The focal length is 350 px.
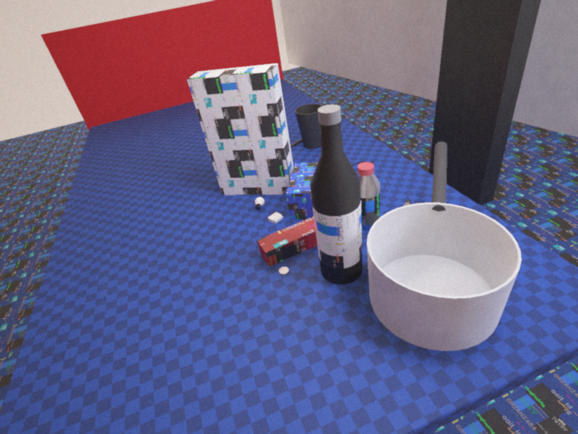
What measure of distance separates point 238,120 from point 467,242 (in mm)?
520

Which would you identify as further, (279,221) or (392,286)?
(279,221)

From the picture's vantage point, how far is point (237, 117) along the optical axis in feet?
2.539

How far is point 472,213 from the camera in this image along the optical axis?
546 mm

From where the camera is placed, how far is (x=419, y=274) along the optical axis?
0.602 metres

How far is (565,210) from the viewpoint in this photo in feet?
6.226

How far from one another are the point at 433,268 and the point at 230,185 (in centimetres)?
51.8

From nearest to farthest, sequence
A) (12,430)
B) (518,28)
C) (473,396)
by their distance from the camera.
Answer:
1. (473,396)
2. (12,430)
3. (518,28)

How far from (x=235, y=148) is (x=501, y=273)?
0.587 metres

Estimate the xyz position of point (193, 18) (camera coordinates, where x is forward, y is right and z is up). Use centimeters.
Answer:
(147.1, -39.9, 83.3)

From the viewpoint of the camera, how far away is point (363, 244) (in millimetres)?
688

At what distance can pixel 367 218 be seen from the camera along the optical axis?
2.293 feet

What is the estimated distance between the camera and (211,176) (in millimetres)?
1008

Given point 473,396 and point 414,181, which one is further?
point 414,181

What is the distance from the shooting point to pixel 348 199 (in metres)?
0.511

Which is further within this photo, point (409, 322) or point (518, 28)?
point (518, 28)

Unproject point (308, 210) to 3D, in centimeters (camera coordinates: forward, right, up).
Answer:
(76.3, 4.3, 1.5)

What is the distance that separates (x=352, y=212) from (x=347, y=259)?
0.303ft

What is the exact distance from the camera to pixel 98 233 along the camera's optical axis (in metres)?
0.857

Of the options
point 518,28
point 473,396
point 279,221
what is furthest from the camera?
point 518,28

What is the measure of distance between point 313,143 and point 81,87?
107.5cm

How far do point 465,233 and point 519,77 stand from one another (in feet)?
4.854

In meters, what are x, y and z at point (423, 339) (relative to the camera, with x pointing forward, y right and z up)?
(0.488, 0.187, -0.171)
